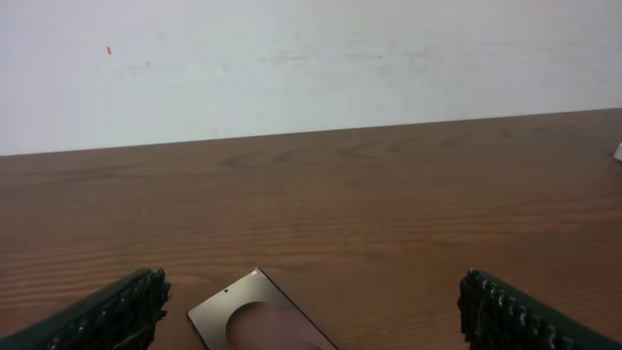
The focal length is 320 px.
<question>gripper to the phone seen at column 249, row 319: go left or go right?</question>
<answer>Left</answer>
<question>The phone seen at column 249, row 319 — how far ahead of the fingertips along the approach axis (millimeters)?</question>
<answer>About 115 mm</answer>
<question>Does the robot need to move its hand up or down, as its camera sees things, to point at the phone seen at column 249, row 319?</question>
<answer>Down</answer>
